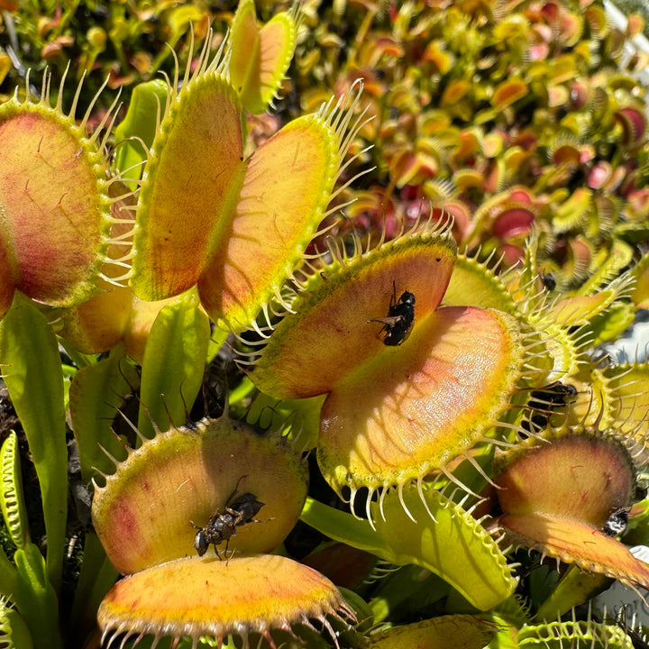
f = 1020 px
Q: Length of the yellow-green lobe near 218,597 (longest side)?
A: 0.020 m.
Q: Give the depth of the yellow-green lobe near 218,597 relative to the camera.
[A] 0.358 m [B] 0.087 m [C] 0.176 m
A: B
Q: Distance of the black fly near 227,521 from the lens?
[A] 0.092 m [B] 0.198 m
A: A
